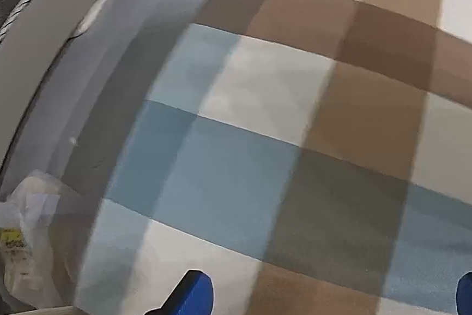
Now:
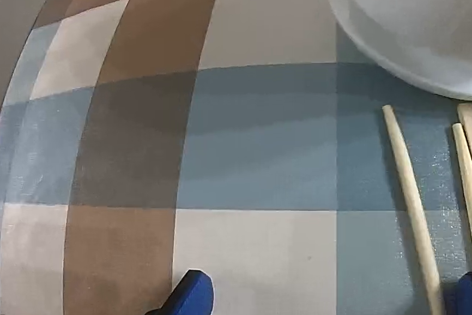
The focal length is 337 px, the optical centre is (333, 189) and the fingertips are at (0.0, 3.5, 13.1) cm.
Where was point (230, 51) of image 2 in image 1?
[435, 173]
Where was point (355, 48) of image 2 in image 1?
out of view
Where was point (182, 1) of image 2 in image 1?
[392, 98]
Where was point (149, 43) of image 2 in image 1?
[362, 131]
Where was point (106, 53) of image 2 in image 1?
[313, 116]
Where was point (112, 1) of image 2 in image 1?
[311, 51]
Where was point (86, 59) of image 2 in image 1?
[285, 108]
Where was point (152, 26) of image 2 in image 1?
[362, 109]
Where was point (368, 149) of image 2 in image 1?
out of view
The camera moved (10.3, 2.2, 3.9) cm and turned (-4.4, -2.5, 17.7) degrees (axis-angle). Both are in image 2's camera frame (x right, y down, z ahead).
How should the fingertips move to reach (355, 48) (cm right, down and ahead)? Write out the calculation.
Match in image 1: out of view, so can't triangulate
Estimated depth: about 13.6 cm
Right of the camera: about 0.9 cm
Down from the camera: about -6.1 cm
From the fingertips = (right, down, depth) - fingertips = (0.9, -6.1, 13.6) - (0.0, 3.5, 13.1) = (0.9, -9.6, 0.5) cm
Between the fingers? no
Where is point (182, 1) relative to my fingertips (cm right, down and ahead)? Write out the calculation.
Match in image 1: (392, 98)
Lens distortion: too large to triangulate
Estimated depth: about 14.5 cm
Right of the camera: about -8.0 cm
Down from the camera: about -9.9 cm
From the fingertips = (right, down, depth) - fingertips = (-8.0, -9.9, 14.5) - (0.0, 3.5, 13.1) = (-8.0, -13.4, 1.4) cm
Between the fingers? no
